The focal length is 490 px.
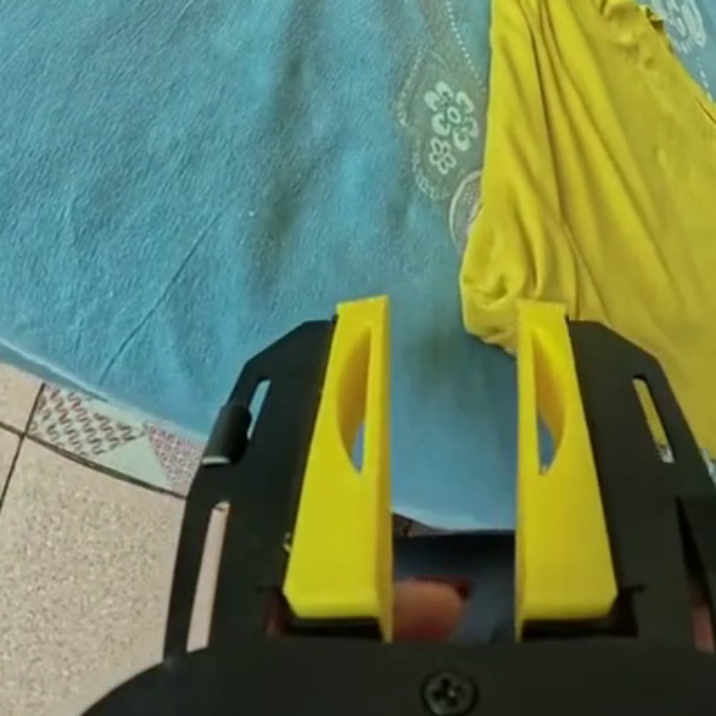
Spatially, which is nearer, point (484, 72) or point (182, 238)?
point (182, 238)

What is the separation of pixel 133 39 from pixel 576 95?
28.5 cm

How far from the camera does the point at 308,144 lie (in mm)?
225

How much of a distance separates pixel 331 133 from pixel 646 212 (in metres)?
0.249

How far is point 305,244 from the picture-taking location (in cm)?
22.2

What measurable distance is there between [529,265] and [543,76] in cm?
14.6

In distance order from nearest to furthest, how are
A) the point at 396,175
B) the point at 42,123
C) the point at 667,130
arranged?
1. the point at 42,123
2. the point at 396,175
3. the point at 667,130

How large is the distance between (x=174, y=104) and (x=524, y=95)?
0.685 feet

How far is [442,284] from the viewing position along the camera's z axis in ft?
0.836

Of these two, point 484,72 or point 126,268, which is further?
point 484,72

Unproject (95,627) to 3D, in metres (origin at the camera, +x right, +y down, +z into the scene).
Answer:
(-0.429, 0.423, 0.667)

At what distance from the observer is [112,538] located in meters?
0.693

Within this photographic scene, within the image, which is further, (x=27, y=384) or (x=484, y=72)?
(x=27, y=384)

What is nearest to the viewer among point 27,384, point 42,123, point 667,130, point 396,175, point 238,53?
point 42,123

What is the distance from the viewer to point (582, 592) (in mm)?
61

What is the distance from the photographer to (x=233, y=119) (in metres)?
0.205

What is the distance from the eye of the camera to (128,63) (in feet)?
0.603

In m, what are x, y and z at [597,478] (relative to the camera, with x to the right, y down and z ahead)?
(0.039, 0.021, 0.074)

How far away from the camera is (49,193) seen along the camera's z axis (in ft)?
0.562

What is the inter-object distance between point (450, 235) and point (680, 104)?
39.0cm

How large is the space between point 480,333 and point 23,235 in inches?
8.64

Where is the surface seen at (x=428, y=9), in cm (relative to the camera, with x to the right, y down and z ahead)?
(3.7, -22.3, 26.4)

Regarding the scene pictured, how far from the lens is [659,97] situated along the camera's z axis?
0.383m
